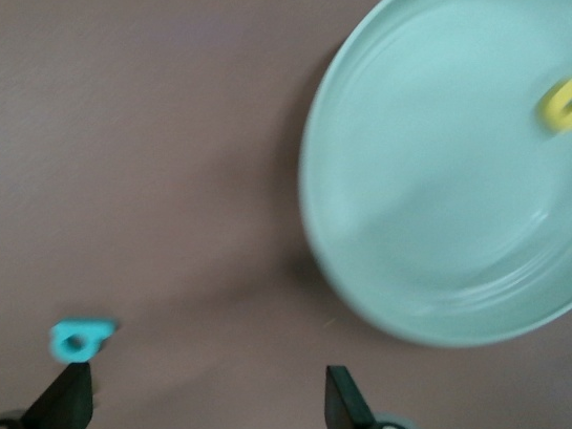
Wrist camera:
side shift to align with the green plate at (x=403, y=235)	right: 11 centimetres
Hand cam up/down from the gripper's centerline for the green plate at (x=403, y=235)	up
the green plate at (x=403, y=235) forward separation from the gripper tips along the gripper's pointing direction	7 centimetres
